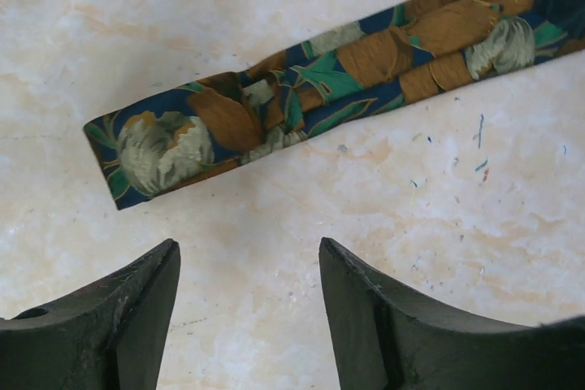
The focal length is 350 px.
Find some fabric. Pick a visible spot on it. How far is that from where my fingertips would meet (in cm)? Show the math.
Where the fingertips would meet: at (249, 245), depth: about 14.9 cm
Fabric: at (431, 45), depth: about 23.8 cm
Forward = object depth - fingertip depth = 23.8 - 14.9 = 8.9 cm
Right of the fingertips: about 12.2 cm
Down from the fingertips: about -12.4 cm
Distance = sqrt(forward^2 + right^2 + down^2) = sqrt(8.9^2 + 12.2^2 + (-12.4)^2) = 19.5 cm
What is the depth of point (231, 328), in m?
0.25
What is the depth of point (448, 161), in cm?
25.4
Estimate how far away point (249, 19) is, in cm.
24.4
